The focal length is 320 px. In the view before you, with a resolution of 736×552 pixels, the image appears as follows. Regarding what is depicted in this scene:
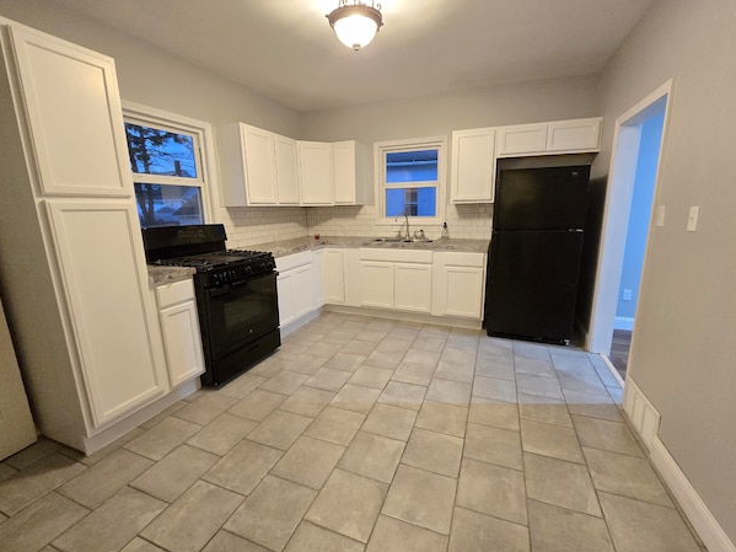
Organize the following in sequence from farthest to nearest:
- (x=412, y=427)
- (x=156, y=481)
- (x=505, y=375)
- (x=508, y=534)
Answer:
(x=505, y=375) → (x=412, y=427) → (x=156, y=481) → (x=508, y=534)

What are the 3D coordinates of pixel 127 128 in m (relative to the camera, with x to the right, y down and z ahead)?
(-1.85, -1.13, 2.48)

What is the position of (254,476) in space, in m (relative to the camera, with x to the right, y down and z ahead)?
(-0.57, 1.00, 1.64)

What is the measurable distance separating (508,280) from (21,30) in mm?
3516

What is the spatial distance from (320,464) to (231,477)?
1.44 feet

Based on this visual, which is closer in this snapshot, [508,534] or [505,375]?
[508,534]

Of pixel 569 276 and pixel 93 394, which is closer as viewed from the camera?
pixel 93 394

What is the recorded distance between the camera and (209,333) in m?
2.35

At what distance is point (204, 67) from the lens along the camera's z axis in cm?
292

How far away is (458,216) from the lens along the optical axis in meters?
3.90

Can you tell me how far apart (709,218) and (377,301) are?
113 inches

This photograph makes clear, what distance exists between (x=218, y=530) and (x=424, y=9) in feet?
10.0

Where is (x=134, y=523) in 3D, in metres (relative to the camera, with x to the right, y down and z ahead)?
(-1.00, 1.06, 1.40)

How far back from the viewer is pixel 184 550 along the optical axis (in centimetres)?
129

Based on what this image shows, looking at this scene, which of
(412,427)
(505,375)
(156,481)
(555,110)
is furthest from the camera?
(555,110)

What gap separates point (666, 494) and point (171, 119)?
3986 mm

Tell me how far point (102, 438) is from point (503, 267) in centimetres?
324

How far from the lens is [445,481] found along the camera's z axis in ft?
5.21

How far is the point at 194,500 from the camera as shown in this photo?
1.50 meters

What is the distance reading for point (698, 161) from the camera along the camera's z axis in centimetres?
148

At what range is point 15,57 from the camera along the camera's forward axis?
1.36 meters

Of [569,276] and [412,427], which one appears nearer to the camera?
[412,427]

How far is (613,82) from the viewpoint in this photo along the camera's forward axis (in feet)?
8.94
